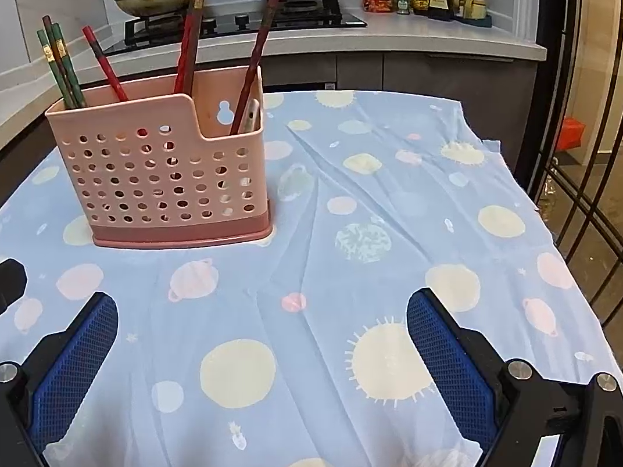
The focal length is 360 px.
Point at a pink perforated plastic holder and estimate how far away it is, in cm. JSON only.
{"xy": [159, 171], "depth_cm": 28.9}
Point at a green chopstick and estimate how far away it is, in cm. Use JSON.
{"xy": [56, 27], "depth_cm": 28.9}
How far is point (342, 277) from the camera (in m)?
0.285
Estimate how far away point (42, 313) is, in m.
0.269
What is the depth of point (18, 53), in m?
0.783
